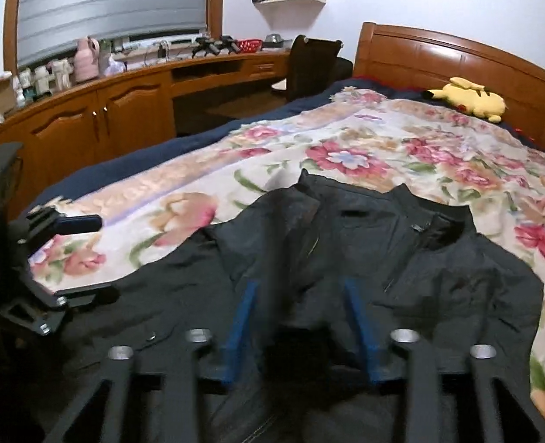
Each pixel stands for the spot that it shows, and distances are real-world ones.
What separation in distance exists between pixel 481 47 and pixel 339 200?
1521mm

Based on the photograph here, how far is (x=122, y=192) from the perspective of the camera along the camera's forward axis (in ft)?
1.897

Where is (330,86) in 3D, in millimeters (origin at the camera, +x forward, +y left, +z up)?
(1463, -319, 778)

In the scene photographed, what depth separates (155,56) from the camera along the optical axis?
126.3 centimetres

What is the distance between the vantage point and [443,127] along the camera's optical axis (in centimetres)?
105.2

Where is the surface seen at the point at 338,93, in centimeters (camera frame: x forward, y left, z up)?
(139.1, -34.6, 70.1)

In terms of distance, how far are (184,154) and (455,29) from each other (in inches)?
64.59

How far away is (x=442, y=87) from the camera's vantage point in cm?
125.3

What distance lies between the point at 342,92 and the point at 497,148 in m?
0.871

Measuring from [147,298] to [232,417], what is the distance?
19.4 centimetres

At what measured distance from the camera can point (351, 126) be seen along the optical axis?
98.9 cm

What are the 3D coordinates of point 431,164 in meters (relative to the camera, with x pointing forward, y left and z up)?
(0.741, -0.479, 0.176)

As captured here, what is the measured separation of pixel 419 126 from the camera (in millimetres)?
1042

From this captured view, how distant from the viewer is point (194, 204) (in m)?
0.549

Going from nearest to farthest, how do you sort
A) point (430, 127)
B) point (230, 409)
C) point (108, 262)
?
point (230, 409) < point (108, 262) < point (430, 127)

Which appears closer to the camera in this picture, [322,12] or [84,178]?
[84,178]

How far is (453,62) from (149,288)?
175.9cm

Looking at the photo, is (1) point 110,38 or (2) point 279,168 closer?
(2) point 279,168

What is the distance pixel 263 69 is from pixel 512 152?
57.71 inches

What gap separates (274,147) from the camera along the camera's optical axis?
2.606ft

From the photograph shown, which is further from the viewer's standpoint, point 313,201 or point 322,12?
point 322,12

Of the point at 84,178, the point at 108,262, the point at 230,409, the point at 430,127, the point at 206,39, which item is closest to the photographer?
the point at 230,409

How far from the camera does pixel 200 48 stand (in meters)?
1.344
